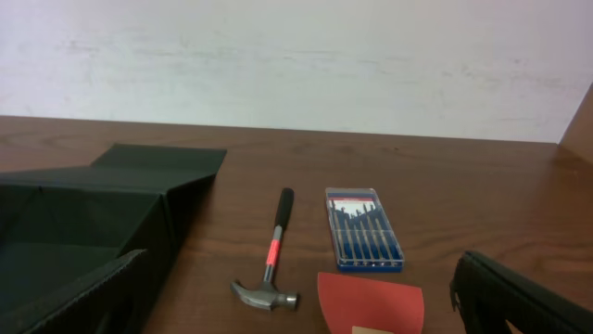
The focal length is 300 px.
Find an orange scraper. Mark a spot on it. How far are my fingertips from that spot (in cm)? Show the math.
Where the fingertips would meet: pixel (293, 276), depth: about 9.5 cm
Orange scraper: pixel (371, 301), depth: about 26.4 cm
Forward = object depth - fingertip depth = 26.4 - 9.5 = 16.9 cm
Right of the fingertips: about 6.8 cm
Down from the fingertips: about 8.5 cm
Distance = sqrt(forward^2 + right^2 + down^2) = sqrt(16.9^2 + 6.8^2 + 8.5^2) = 20.1 cm
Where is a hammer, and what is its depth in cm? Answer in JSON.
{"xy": [270, 264], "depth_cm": 29.9}
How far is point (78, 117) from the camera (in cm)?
61.0
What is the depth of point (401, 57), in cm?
55.1
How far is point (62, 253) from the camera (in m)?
0.304
